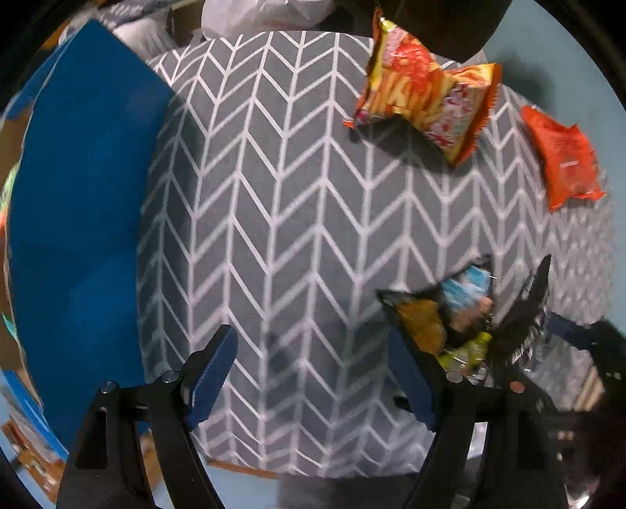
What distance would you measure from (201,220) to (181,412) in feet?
0.436

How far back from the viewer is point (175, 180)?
156 millimetres

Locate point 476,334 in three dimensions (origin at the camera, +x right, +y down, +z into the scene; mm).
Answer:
(129, 55, 149)

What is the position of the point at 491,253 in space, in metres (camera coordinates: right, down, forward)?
(0.147, -0.008, 0.156)

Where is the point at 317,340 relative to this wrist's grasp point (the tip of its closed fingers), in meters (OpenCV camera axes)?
(0.004, 0.019, 0.033)

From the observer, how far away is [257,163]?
0.507 feet

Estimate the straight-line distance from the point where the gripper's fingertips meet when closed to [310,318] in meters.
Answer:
0.032

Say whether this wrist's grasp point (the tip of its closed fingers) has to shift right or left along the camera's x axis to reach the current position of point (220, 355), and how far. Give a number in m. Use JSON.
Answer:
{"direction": "left", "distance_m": 0.037}

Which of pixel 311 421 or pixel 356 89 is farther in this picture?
pixel 311 421

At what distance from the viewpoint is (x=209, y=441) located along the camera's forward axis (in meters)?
0.176

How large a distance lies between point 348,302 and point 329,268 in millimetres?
27

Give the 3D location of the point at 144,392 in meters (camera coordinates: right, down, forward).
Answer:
(-0.060, 0.046, 0.061)

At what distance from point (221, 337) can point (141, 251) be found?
4.97 inches

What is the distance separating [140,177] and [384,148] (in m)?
0.192

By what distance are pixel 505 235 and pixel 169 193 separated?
0.907 ft

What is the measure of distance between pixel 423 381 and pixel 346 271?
9.8cm

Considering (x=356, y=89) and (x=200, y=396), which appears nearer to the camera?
(x=200, y=396)

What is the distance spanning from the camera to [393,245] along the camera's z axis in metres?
0.157

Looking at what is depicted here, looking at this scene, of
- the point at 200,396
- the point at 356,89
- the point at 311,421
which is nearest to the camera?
the point at 200,396

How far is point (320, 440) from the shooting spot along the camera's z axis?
0.171 m

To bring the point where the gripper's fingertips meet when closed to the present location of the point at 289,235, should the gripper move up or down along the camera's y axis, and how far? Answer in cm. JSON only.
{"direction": "up", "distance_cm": 5.4}

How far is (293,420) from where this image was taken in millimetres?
170

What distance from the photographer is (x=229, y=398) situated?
0.171 metres

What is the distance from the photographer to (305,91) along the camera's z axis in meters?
0.149

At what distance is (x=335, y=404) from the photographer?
0.168 metres

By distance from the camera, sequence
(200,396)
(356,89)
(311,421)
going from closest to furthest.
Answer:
(200,396) → (356,89) → (311,421)
